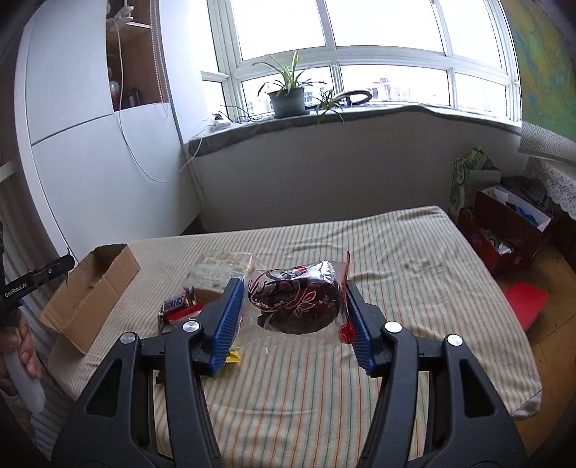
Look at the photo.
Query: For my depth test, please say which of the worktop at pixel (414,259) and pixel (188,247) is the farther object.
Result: Pixel (188,247).
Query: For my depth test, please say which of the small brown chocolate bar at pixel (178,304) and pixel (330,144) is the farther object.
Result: Pixel (330,144).
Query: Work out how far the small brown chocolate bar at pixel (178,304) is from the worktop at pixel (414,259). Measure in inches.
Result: Roughly 13.7 inches.
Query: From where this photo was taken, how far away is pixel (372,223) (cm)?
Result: Roughly 39.9 centimetres.
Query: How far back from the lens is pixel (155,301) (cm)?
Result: Roughly 31.6 centimetres.
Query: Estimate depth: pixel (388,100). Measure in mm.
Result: Roughly 1220 millimetres.
